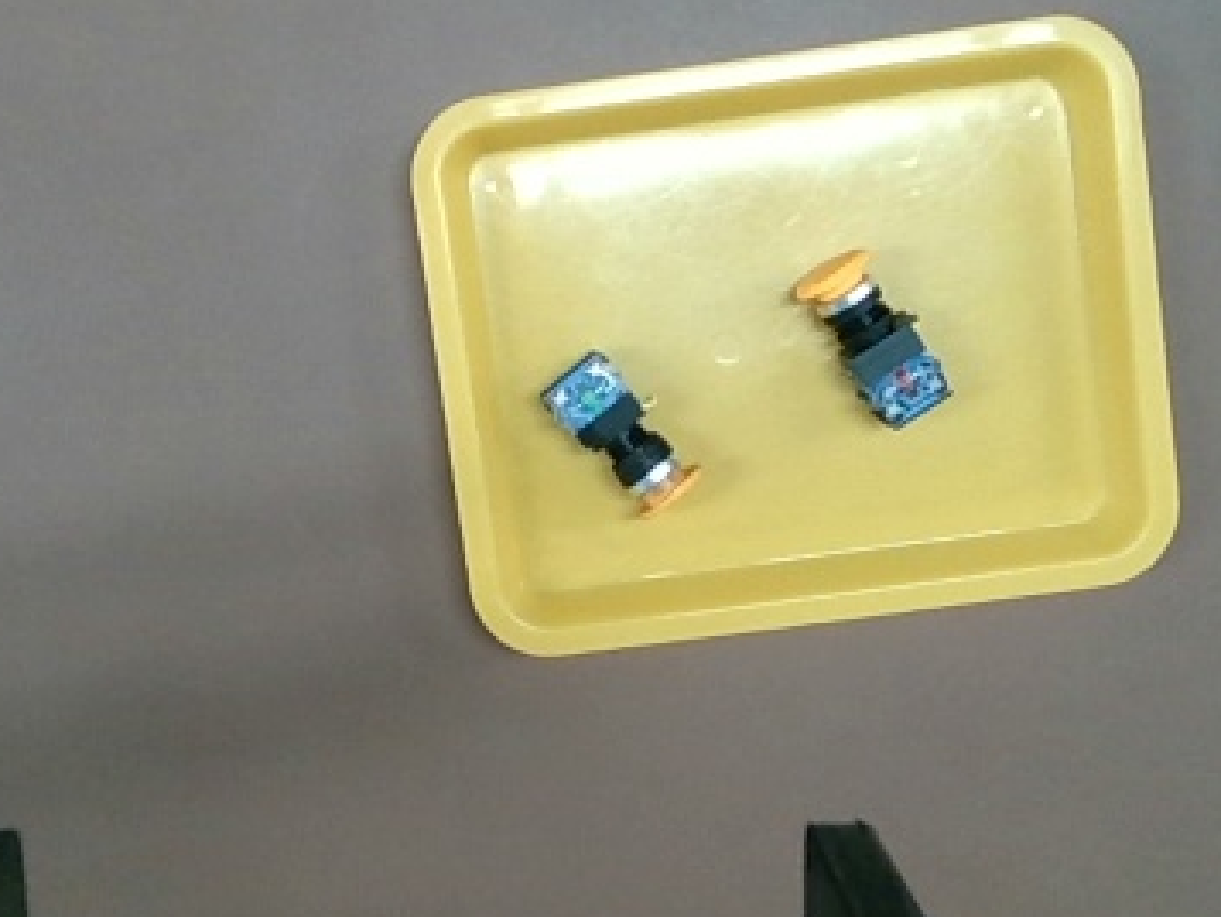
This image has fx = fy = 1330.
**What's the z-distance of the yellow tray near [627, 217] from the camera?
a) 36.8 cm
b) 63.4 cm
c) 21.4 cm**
b

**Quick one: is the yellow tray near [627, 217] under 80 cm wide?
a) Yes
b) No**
a

